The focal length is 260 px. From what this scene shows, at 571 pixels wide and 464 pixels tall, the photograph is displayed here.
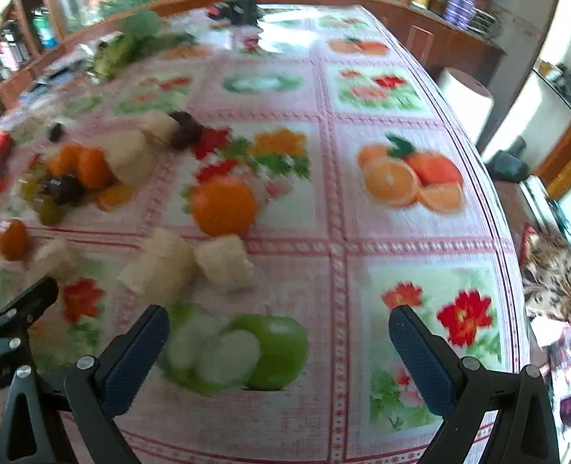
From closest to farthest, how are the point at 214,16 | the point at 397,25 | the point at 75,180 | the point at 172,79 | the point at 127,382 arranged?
1. the point at 127,382
2. the point at 75,180
3. the point at 172,79
4. the point at 214,16
5. the point at 397,25

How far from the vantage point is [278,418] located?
0.338 feet

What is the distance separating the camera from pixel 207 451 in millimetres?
91

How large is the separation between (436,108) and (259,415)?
29.5 cm

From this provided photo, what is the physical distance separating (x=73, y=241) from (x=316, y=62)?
0.31m

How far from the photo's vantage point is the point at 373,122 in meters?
0.20

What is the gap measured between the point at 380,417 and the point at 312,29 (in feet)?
1.57

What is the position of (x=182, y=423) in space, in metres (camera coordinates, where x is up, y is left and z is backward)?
(-0.097, 0.052, -0.098)

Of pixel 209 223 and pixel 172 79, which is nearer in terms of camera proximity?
pixel 209 223

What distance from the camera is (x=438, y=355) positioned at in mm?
68

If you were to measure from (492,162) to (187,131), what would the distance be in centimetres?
137.5

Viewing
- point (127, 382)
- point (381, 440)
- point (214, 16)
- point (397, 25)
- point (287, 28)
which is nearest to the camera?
point (127, 382)

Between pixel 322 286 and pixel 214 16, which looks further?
pixel 214 16

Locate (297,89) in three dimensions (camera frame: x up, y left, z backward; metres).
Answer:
(0.141, -0.013, -0.231)

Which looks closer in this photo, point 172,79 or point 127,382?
point 127,382

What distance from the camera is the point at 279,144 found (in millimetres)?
191

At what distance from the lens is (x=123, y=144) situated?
156 mm

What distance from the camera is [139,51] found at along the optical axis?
296mm

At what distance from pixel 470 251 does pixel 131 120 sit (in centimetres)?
31.1

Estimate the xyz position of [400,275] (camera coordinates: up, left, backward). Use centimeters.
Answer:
(-2.5, -6.7, -13.8)

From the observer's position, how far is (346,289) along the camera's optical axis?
13.7 cm

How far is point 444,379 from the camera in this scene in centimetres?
5.9

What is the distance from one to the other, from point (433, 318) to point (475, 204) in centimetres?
9.8
